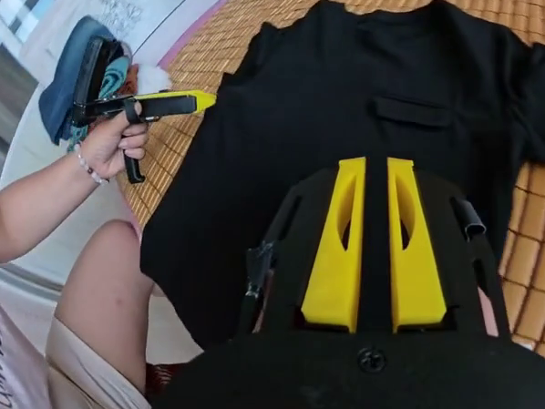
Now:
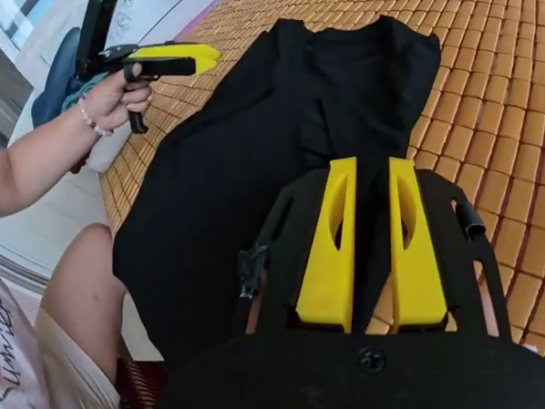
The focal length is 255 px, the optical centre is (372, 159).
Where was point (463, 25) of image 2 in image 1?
[508, 9]
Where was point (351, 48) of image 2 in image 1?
[402, 29]
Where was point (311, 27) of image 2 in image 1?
[353, 10]
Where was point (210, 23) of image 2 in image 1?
[228, 12]
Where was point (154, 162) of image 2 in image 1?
[188, 148]
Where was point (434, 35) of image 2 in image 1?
[484, 18]
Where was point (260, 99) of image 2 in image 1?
[315, 76]
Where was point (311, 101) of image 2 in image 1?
[375, 76]
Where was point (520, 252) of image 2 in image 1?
out of view
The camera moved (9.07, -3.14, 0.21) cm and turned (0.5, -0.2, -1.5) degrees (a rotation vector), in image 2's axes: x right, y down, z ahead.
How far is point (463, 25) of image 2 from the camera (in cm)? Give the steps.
In image 1: (508, 9)
Lens distortion: too large to triangulate
Depth ~ 33.5 cm
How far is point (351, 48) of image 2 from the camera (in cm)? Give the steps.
In image 1: (402, 29)
Lens distortion: too large to triangulate
Depth ~ 36.4 cm
